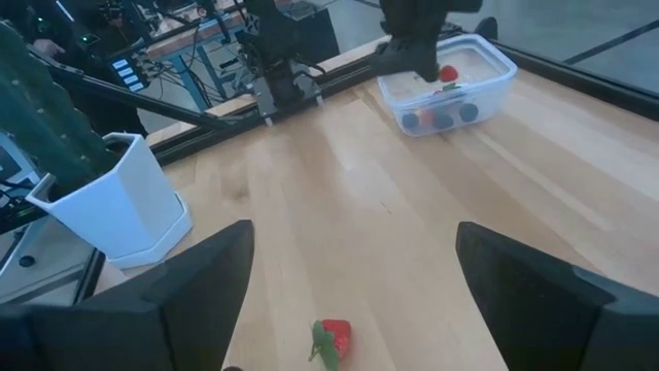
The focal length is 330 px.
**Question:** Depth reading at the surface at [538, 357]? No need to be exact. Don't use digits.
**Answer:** Seven centimetres

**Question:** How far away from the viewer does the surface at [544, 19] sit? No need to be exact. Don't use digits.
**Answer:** Two hundred sixty-one centimetres

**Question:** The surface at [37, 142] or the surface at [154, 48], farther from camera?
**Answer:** The surface at [154, 48]

